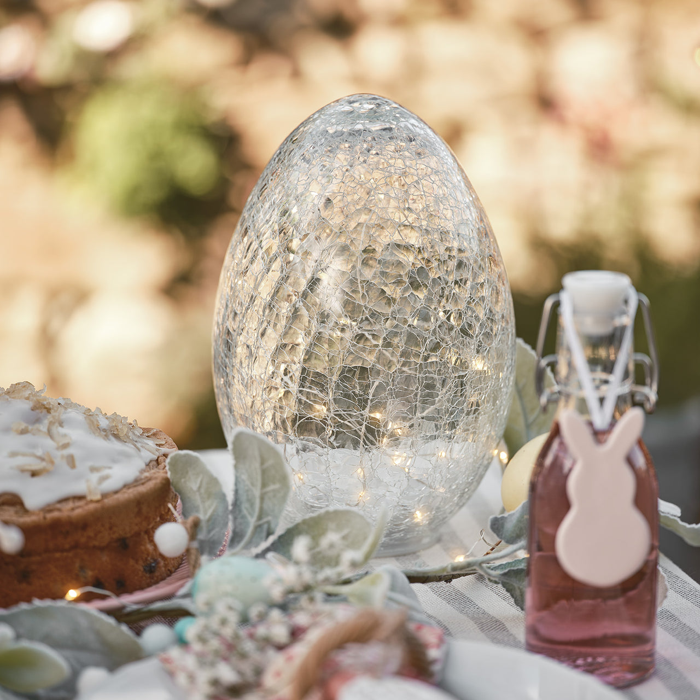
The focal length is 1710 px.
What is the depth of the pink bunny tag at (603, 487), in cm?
75.2
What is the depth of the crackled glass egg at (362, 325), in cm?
89.4
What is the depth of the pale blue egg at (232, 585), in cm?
76.6
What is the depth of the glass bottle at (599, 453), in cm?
77.0
